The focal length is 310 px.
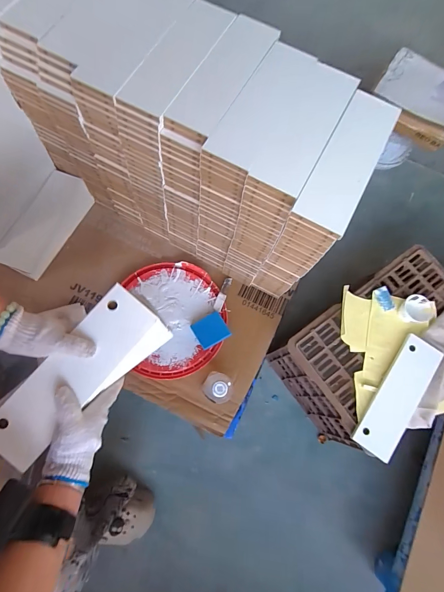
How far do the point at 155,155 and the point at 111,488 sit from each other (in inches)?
27.05

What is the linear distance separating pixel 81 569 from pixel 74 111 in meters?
0.72

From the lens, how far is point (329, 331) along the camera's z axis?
72.7 cm

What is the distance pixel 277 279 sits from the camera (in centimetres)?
72.0

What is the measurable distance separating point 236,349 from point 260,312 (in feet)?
0.39

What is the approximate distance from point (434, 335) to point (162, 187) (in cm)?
68.3

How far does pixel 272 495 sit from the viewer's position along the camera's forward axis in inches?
32.47

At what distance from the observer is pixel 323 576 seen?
2.474 ft

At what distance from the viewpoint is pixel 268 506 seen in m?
0.81

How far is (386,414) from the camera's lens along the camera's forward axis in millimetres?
663

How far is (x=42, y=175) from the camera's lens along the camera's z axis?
72.0 cm

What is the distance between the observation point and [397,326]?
725mm

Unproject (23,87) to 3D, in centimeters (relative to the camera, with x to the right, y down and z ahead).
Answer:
(-36.3, -38.2, 57.6)

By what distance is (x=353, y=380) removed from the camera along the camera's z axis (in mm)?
693

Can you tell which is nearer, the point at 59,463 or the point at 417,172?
the point at 59,463

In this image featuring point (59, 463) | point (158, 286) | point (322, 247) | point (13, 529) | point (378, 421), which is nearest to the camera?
point (13, 529)

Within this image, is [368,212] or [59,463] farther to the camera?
[368,212]

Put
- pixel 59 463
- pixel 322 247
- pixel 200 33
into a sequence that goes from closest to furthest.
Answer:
pixel 59 463 < pixel 322 247 < pixel 200 33

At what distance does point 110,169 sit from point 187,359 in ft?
1.51

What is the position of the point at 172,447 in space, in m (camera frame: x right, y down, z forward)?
(-0.137, 0.421, 0.874)

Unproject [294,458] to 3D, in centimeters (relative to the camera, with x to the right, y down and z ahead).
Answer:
(19.9, 44.8, 86.4)

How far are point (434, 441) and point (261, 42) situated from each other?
0.97 m

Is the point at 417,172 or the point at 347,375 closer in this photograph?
the point at 347,375
